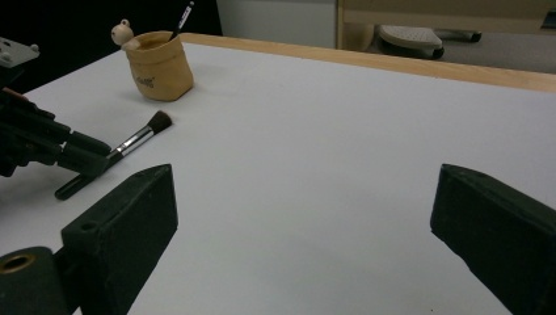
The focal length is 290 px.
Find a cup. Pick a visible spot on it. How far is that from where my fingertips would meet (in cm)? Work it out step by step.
Where the fingertips would meet: at (300, 173), depth ≈ 11.2 cm
Cup: at (160, 71), depth ≈ 38.0 cm
Forward = object depth − fingertip depth = 38.0 − 11.2 = 26.8 cm
Right of the fingertips ≈ -16.5 cm
Down from the fingertips ≈ -12.1 cm
Total distance = √(forward² + right² + down²) = √(26.8² + (-16.5)² + (-12.1)²) = 33.7 cm
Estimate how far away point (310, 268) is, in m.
0.20
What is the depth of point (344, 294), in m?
0.19
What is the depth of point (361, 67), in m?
0.42
